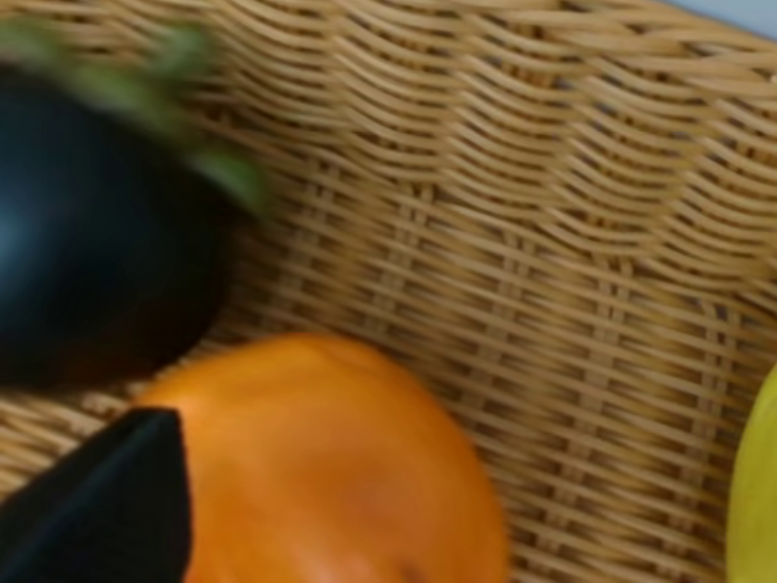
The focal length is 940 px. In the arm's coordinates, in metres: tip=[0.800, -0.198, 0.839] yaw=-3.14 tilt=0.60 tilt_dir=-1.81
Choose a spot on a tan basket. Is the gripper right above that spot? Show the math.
Tan basket: pixel (583, 198)
Where the gripper would land: (456, 431)
Offset right in the image ≈ 0.024 m
Offset up in the image ≈ 0.048 m
Image right, in the arm's axes = (cos(yaw), sin(yaw)) = (cos(-3.14), sin(-3.14)) = (-1.000, -0.002)
Image up, in the arm's axes = (-sin(yaw), cos(yaw)) = (0.002, -1.000)
Move = offset right × image right + offset up × image up = 0.024 × (-1.000, -0.002) + 0.048 × (0.002, -1.000) = (-0.024, -0.048) m
Target = tip + move = (0.800, -0.198) + (-0.024, -0.048) = (0.776, -0.246) m
Distance to move = √((-0.024)² + (-0.048)²) = 0.054 m
Lined up (within 0.02 m)? 0.054 ≥ 0.02, so no
